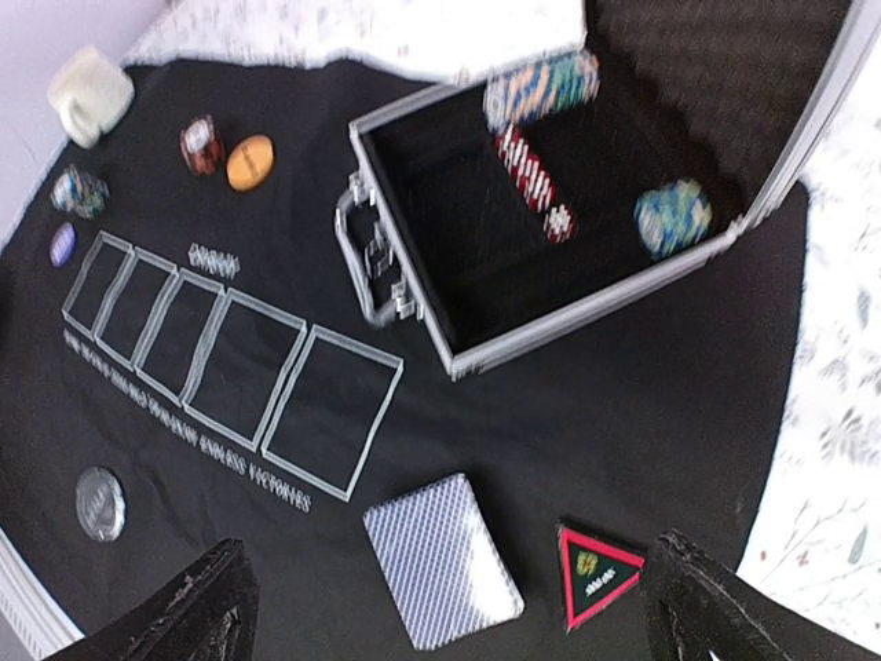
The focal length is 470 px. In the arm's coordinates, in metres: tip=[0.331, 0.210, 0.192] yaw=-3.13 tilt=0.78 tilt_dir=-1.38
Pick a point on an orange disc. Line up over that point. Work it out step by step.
Orange disc: pixel (252, 159)
Going straight down, the gripper lands at: (502, 512)
Offset right in the picture ~ -0.206 m
Offset up in the picture ~ 0.291 m
Picture right, in the arm's axes = (cos(yaw), sin(yaw)) = (cos(-3.13), sin(-3.13)) = (-1.000, -0.012)
Picture up, in the arm's axes = (-sin(yaw), cos(yaw)) = (0.012, -1.000)
Move = offset right * picture right + offset up * picture up = -0.206 * (-1.000, -0.012) + 0.291 * (0.012, -1.000) = (0.209, -0.289) m
New position = tip + move = (0.331, 0.210) + (0.209, -0.289) = (0.540, -0.079) m
Distance to move = sqrt(0.209**2 + (-0.289)**2) = 0.357 m
Lined up to begin with (within 0.02 m)? 0.357 >= 0.02, so no
